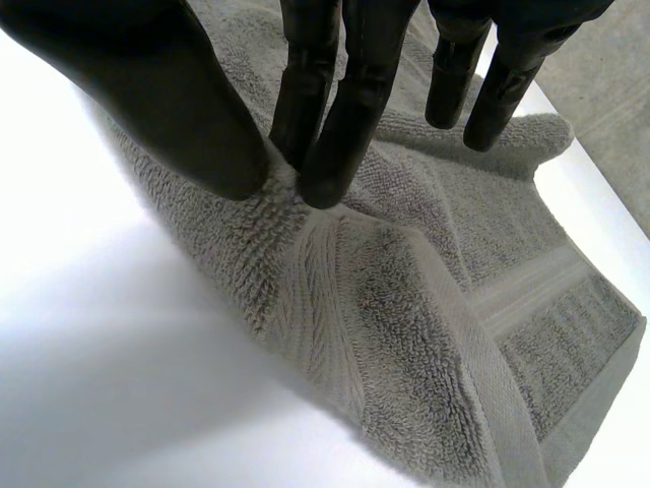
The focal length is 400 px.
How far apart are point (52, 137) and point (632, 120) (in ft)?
2.32

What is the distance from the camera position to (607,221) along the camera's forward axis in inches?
19.55

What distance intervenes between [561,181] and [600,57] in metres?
0.29

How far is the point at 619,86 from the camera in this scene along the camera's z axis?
1.937ft

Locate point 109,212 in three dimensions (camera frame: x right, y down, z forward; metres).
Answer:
(-0.091, -0.012, 0.170)

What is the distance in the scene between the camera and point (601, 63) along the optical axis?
1.996 feet

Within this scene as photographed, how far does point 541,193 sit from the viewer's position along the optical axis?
0.42 m

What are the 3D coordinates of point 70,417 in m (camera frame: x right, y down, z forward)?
(-0.085, 0.060, 0.135)

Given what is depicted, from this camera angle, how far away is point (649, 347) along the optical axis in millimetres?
351

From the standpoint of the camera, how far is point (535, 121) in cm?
32.5

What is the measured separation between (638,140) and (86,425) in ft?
2.36

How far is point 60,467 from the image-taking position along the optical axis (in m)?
0.13

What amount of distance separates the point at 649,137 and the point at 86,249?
70.2 centimetres

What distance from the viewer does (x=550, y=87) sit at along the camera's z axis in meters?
0.67

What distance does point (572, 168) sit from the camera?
20.86 inches

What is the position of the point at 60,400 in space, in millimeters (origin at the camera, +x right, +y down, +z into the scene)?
(-89, 55, 136)

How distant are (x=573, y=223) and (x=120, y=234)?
17.16 inches
